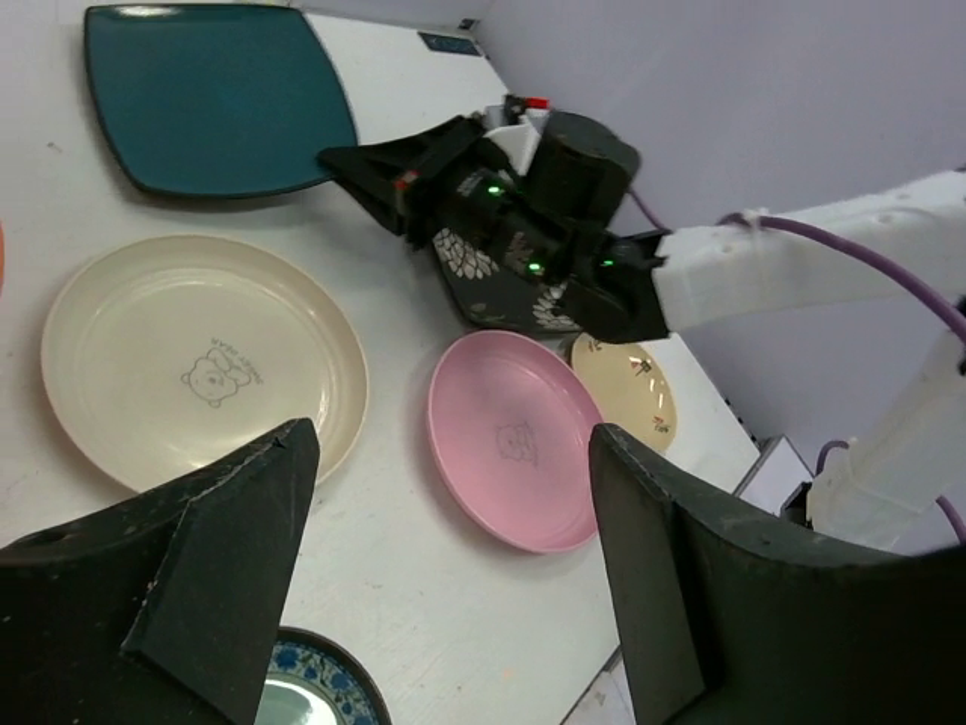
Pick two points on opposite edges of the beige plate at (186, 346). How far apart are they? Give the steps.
Actual size ≈ 19.8 cm
Edges: (42, 371), (360, 349)
Size in the image = √((360 − 42)² + (371 − 349)²) = 319 px
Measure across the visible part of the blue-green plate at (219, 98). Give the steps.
Actual size ≈ 18.7 cm
Edges: (94, 101), (346, 101)
Size in the image = 346 − 94 = 252 px
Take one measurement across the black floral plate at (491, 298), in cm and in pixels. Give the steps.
Actual size ≈ 15.2 cm
Edges: (439, 267), (571, 331)
Size in the image = √((571 − 439)² + (331 − 267)²) = 147 px
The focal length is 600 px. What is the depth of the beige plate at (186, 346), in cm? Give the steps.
Depth = focal length × actual size / size in the image = 600 × 19.8 / 319 = 37.2 cm
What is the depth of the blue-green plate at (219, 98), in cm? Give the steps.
Depth = focal length × actual size / size in the image = 600 × 18.7 / 252 = 44.5 cm
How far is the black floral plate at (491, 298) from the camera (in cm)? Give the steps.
Depth = focal length × actual size / size in the image = 600 × 15.2 / 147 = 62.0 cm
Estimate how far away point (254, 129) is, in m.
0.463
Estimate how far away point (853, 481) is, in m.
0.438
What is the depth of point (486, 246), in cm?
44.6
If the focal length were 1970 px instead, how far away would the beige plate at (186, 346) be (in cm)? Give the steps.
Depth = focal length × actual size / size in the image = 1970 × 19.8 / 319 = 122.3 cm
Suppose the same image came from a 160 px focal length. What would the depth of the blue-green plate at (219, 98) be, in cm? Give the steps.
Depth = focal length × actual size / size in the image = 160 × 18.7 / 252 = 11.9 cm
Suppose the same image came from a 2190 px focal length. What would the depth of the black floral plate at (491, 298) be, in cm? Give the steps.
Depth = focal length × actual size / size in the image = 2190 × 15.2 / 147 = 226.4 cm
